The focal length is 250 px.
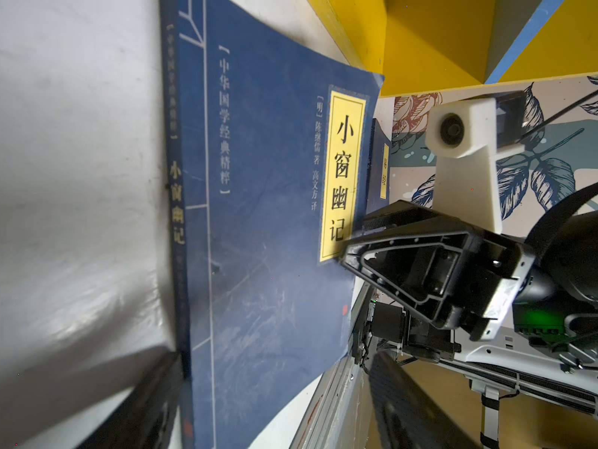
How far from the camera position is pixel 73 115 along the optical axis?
0.181 ft

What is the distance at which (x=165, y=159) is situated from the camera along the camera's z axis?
0.264ft

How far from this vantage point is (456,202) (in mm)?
199

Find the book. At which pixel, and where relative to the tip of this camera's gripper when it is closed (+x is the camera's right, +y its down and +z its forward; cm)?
[267, 232], offset (-0.5, -4.5, 2.2)

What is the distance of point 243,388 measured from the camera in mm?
118

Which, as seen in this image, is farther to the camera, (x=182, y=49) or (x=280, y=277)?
(x=280, y=277)

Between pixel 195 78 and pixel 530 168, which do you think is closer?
pixel 195 78

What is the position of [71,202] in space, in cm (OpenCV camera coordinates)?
(-5.7, -0.5, 5.7)

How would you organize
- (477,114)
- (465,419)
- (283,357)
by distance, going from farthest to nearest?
(465,419) → (477,114) → (283,357)

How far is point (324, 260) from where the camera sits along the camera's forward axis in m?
0.16

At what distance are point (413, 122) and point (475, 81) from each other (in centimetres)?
38.2

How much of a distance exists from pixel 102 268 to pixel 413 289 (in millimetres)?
182

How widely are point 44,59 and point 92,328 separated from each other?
63 millimetres

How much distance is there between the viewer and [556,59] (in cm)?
30.8

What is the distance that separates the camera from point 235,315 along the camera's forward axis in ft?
0.35

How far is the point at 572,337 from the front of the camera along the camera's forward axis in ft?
0.75

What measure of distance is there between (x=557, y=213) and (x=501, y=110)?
106 millimetres

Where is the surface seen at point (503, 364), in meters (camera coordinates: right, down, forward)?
(0.303, 0.196, 0.416)
